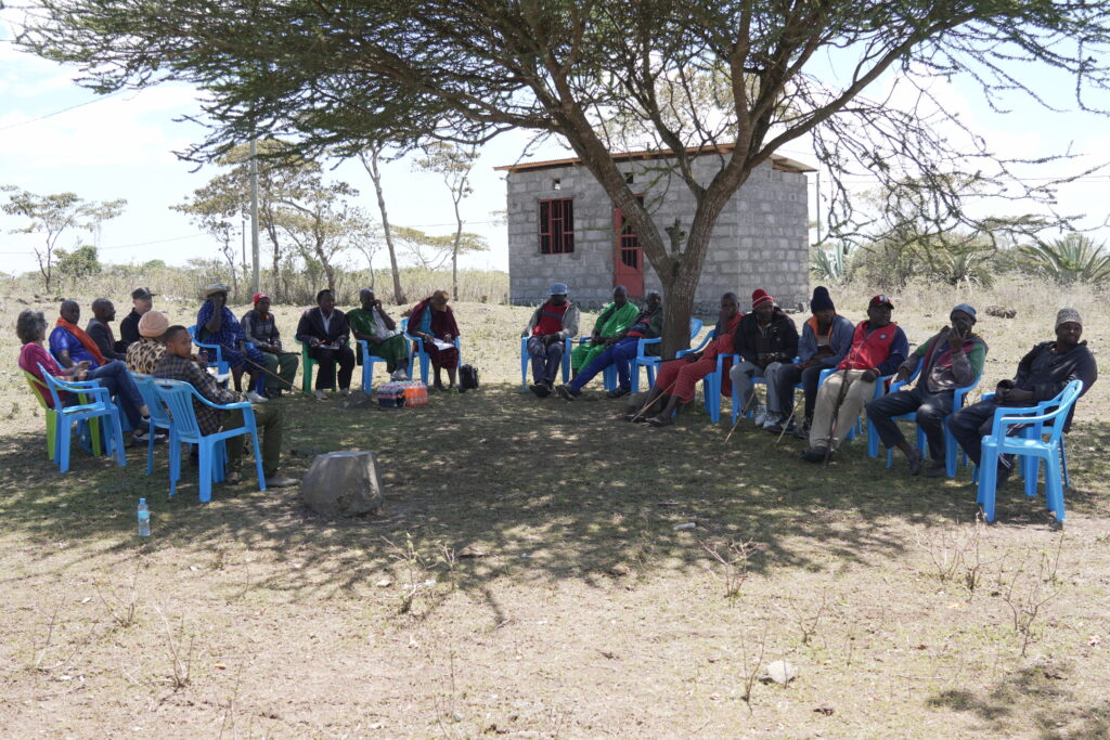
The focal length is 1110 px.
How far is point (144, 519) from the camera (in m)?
6.37
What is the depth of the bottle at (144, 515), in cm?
640.0
